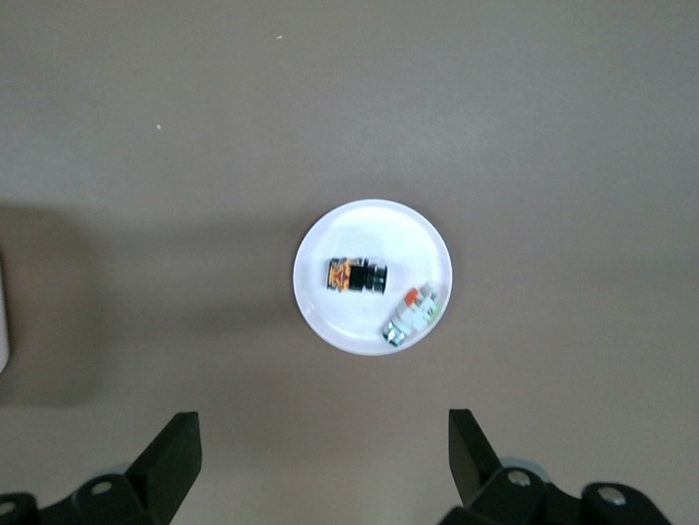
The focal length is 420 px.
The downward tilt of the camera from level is 79 deg.
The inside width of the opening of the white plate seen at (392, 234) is 17.6 centimetres.
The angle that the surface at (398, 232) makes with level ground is 4 deg.
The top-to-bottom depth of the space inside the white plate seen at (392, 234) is 1.4 centimetres.
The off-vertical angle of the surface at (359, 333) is 73 deg.
